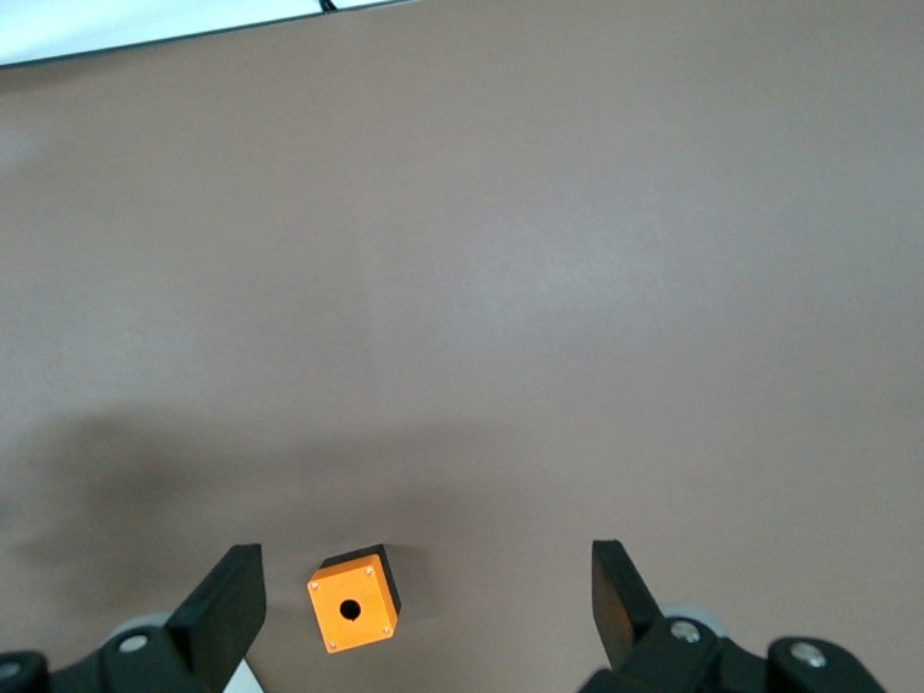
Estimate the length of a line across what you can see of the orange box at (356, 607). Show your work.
Physical size ≈ 9.2 cm
Endpoints: (342, 556), (367, 643)
Size in pixels = √((367 − 342)² + (643 − 556)²) = 91 px
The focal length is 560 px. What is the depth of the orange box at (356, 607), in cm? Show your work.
Distance from the camera = focal length × physical size / size in pixels = 560 × 9.2 / 91 = 56.6 cm
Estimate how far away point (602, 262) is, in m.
0.61
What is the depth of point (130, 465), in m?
0.64
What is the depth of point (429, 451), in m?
0.63
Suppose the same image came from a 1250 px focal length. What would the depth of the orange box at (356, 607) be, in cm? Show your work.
Distance from the camera = focal length × physical size / size in pixels = 1250 × 9.2 / 91 = 126.4 cm
